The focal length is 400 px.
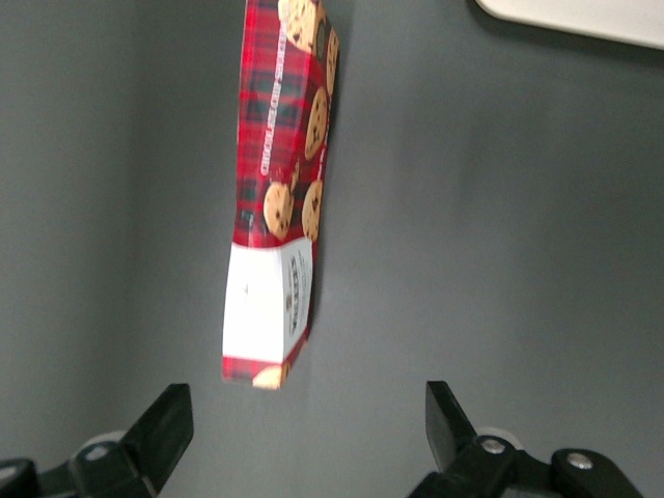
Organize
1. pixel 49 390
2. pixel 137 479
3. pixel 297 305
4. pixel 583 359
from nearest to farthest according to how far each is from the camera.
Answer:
pixel 137 479, pixel 297 305, pixel 583 359, pixel 49 390

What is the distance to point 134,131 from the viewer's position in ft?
1.031

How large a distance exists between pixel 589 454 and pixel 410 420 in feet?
0.865

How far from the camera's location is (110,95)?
0.311 metres

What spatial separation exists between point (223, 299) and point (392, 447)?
193 millimetres

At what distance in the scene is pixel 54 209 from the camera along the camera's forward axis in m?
0.329

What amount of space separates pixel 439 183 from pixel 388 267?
7.6cm

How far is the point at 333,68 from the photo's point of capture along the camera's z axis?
0.283m

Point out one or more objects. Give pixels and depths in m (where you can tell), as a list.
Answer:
- red box (280, 187): 0.232 m
- tray (581, 16)

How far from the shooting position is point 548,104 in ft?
0.962

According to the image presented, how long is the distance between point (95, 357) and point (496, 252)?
348mm

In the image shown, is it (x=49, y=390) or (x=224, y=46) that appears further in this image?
(x=49, y=390)

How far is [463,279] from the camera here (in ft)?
1.043

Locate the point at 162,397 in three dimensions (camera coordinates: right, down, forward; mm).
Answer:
(-58, 48, 134)

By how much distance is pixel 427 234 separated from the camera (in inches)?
12.36

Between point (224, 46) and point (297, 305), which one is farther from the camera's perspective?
point (224, 46)

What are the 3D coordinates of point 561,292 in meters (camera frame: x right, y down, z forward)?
(0.179, 0.030, 0.315)

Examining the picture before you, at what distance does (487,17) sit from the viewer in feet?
0.939
